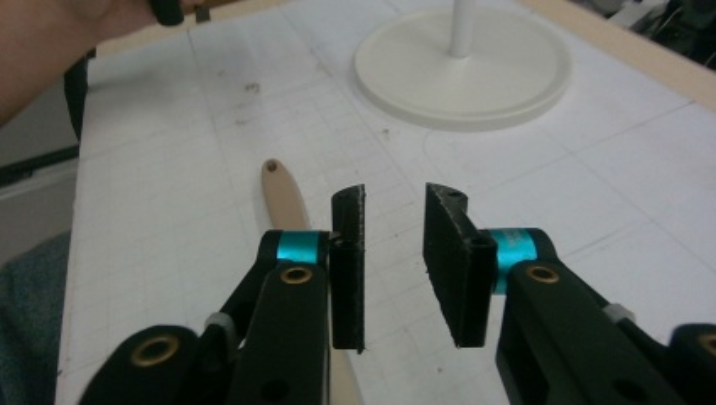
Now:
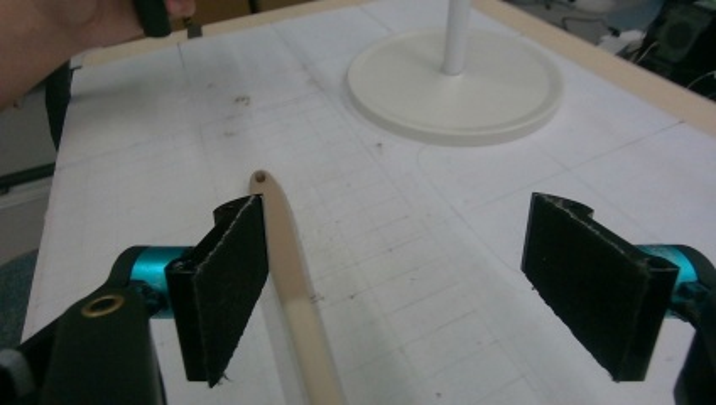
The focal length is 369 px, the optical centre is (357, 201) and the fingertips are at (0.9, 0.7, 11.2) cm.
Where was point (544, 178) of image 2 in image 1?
[548, 162]
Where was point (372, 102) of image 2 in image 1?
[379, 87]
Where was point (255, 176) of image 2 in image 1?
[267, 165]
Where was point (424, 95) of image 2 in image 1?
[431, 79]
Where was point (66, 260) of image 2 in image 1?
[96, 247]
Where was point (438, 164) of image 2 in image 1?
[443, 150]
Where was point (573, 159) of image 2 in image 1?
[578, 143]
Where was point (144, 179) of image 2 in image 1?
[163, 169]
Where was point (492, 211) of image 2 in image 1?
[495, 196]
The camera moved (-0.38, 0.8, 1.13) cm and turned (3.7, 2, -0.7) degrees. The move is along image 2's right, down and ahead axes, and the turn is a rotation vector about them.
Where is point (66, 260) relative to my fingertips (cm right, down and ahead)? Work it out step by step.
Match in image 1: (96, 247)
Lens distortion: small, but there's too little parallax to triangulate reliably
Depth by eye ~ 24.6 cm
Right of the camera ~ -19.7 cm
Down from the camera ~ 4.0 cm
Offset = (right, down, depth) - fingertips = (-19.7, 4.0, 24.6) - (0.9, 0.7, 11.2) = (-20.6, 3.3, 13.4) cm
Is that point where the fingertips would close? no
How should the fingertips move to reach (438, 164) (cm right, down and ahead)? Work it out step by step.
Match in image 1: (443, 150)
Lens distortion: small
Without the rotation = (443, 150) rotated by (-3.7, -2, 0.7) degrees = (429, 175)
Disparity in y = 175 - 164 = 11 px
Pixels from centre = 175 - 201 = -26 px
Depth = (focal length * move down - pixels from centre * move ahead) / disparity = (369 * 0.8 - (-26) * 1.13) / 11 = (295.2 - (-29.38)) / 11 = 324.58 / 11 = 29.5 cm
Right of the camera = (x - centre x) * depth / focal length = (438 - 357) * 29.5 / 369 = 6.5 cm
Down from the camera = (y - centre y) * depth / focal length = (164 - 201) * 29.5 / 369 = -3.0 cm
Offset = (right, down, depth) - fingertips = (6.5, -3.0, 29.5) - (0.9, 0.7, 11.2) = (5.6, -3.7, 18.3) cm
Is that point where the fingertips would close? no
